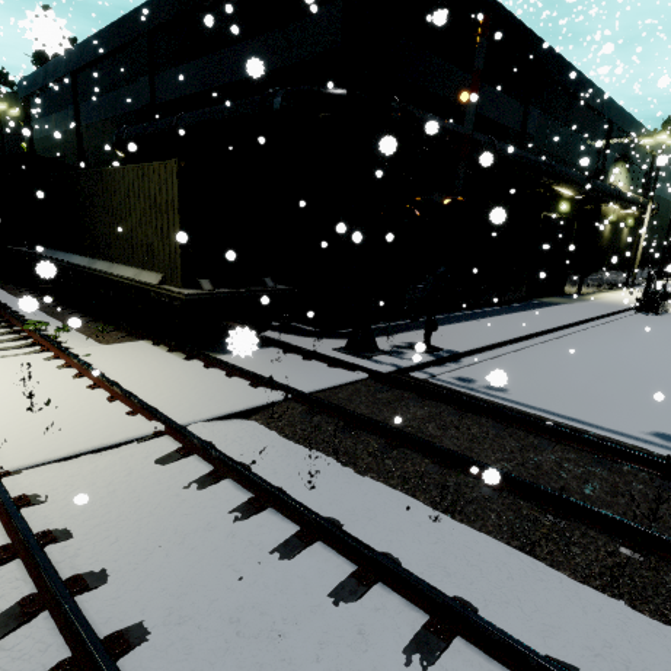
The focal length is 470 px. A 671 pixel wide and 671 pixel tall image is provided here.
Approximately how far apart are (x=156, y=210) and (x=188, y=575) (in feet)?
29.2

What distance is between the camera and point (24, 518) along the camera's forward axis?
437 centimetres

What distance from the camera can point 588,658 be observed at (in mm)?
3235

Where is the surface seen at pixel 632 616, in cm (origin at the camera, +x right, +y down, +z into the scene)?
(261, 248, 381)

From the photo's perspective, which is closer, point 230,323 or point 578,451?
point 578,451

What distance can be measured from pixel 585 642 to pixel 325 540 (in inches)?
91.7

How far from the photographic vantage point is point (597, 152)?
27.2 meters

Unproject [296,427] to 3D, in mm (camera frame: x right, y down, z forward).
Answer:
(-611, 1484, 7358)

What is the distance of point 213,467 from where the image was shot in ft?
19.1

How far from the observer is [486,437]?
7.25m

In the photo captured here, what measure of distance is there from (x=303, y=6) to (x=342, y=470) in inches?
518

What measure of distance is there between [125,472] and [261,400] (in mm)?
2684

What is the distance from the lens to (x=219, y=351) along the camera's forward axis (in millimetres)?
11166

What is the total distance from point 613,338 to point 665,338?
247 cm

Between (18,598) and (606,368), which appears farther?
(606,368)

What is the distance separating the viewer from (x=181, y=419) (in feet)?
23.1

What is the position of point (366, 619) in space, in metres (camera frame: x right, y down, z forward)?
(0.25, 2.29, 3.59)

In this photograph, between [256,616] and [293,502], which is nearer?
[256,616]

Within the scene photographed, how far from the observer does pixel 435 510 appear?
4991mm

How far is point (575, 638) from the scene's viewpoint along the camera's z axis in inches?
134

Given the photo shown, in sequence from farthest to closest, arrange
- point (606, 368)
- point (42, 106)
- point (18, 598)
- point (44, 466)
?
1. point (42, 106)
2. point (606, 368)
3. point (44, 466)
4. point (18, 598)

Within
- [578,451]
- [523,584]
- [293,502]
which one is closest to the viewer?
[523,584]

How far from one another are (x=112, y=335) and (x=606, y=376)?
42.3ft
